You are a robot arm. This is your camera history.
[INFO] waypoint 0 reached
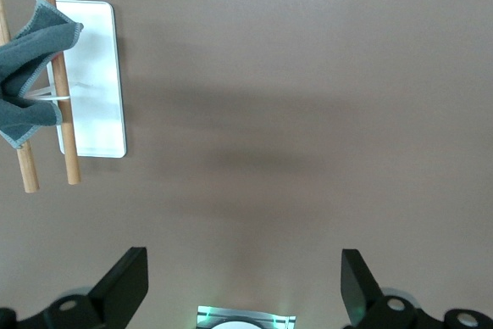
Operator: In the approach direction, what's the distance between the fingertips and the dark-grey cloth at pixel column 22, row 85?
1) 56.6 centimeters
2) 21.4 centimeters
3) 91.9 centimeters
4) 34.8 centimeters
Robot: 2
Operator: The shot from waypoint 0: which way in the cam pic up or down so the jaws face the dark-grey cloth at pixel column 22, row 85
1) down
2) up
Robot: 2
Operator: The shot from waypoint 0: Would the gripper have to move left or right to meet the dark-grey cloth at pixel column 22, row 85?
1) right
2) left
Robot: 2
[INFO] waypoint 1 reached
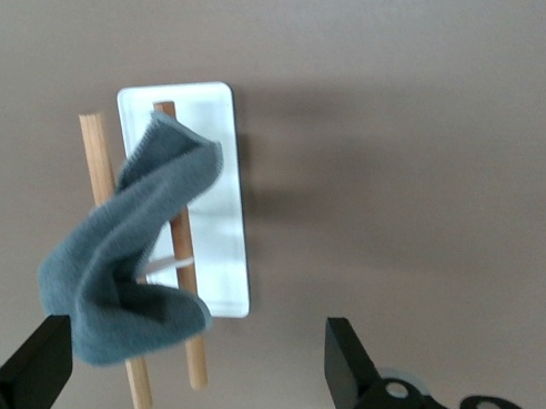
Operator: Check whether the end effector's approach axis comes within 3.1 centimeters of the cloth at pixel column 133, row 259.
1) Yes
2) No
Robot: 2
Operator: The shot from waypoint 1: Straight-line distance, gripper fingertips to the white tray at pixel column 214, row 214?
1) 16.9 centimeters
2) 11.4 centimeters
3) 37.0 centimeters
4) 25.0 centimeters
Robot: 4
